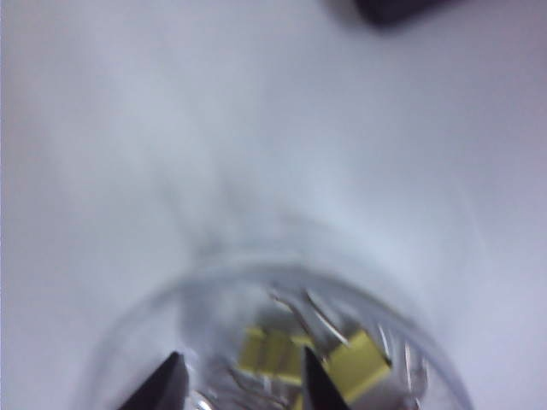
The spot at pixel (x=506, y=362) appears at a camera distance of 139mm.
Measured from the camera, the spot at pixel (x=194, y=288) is 154mm away.
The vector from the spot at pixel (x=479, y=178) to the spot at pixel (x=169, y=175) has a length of 113mm.
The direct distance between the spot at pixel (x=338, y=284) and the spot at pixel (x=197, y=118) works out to 82mm.
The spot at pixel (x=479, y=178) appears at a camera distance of 134mm.
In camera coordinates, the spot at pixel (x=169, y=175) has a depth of 151mm.
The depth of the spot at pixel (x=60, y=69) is 154mm.
